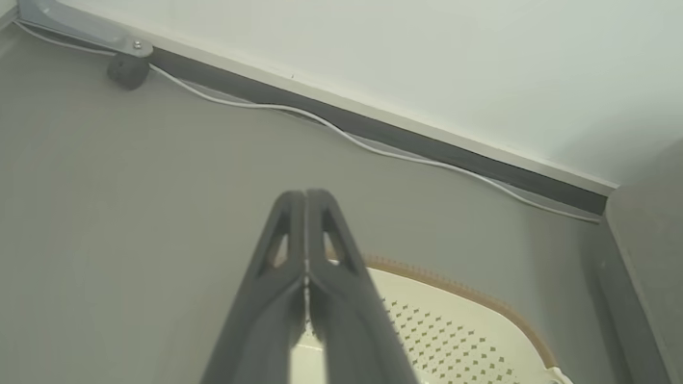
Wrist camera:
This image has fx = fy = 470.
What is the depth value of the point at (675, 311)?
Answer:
Roughly 57.2 cm.
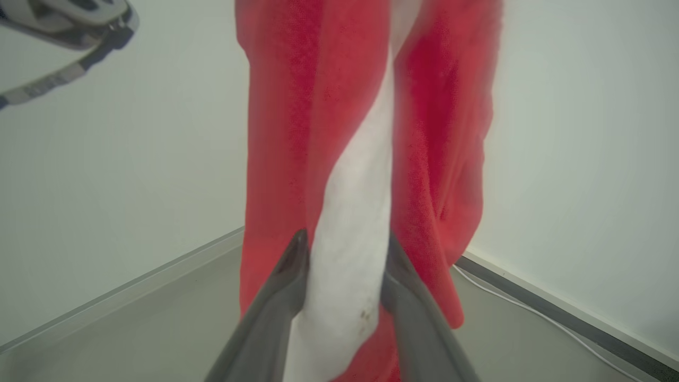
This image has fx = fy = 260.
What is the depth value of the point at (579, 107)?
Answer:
Roughly 42.3 cm.
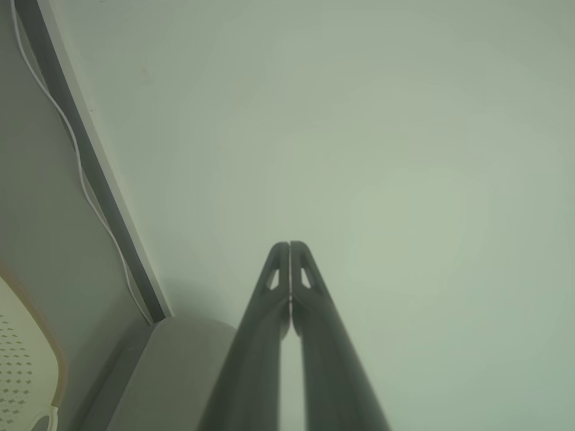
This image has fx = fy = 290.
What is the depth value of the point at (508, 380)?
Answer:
Roughly 94.5 cm.
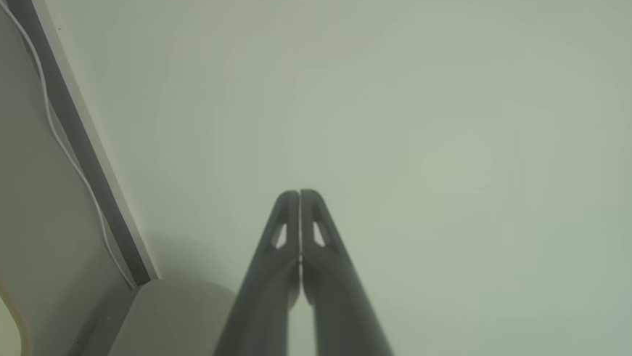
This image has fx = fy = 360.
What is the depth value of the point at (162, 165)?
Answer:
Roughly 74.9 cm.
